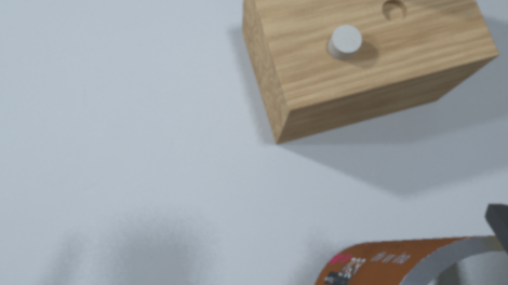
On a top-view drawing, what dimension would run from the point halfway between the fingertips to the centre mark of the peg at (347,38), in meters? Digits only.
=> 0.083
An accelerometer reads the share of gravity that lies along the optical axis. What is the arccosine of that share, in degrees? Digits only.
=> 12
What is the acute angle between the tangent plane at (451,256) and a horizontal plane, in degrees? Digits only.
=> 45
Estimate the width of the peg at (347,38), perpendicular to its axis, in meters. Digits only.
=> 0.012
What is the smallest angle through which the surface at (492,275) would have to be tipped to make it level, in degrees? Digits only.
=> 0
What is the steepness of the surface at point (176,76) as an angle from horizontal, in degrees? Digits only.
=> 0
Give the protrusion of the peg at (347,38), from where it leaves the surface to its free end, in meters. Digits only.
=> 0.008
